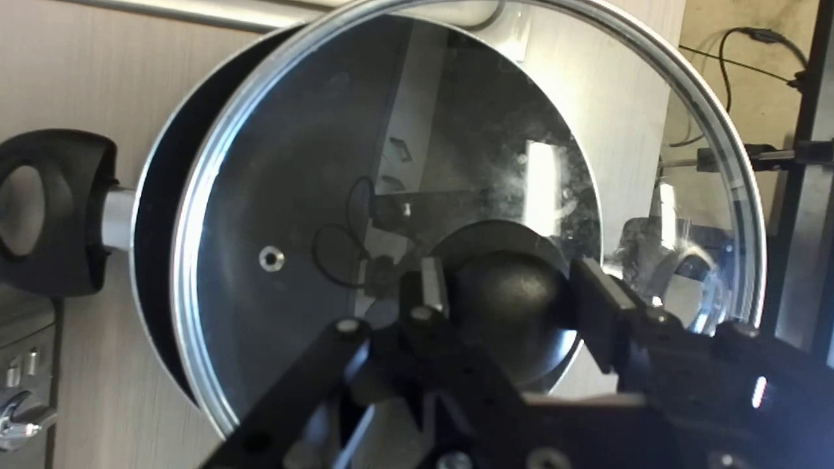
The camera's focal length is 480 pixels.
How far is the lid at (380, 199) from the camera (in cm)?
20.2
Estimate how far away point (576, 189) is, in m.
0.210
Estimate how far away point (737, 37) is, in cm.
135.6
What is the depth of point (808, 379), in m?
0.102
